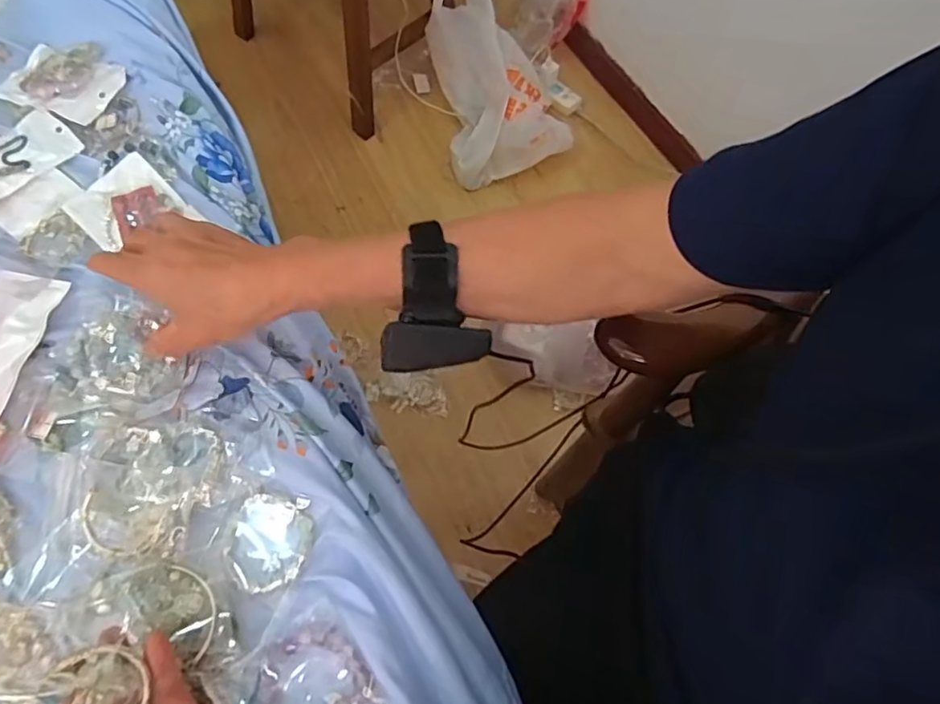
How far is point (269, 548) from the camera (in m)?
0.373
